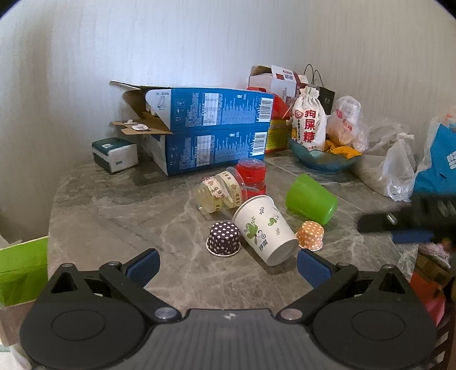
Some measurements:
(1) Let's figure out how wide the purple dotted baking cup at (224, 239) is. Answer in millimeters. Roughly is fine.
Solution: 45 millimetres
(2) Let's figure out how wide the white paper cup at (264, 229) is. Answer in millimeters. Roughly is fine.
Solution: 58 millimetres
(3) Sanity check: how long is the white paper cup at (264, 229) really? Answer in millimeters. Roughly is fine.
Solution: 98 millimetres
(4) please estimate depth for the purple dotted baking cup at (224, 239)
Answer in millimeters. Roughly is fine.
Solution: 281 millimetres
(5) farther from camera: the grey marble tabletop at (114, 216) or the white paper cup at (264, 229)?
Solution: The grey marble tabletop
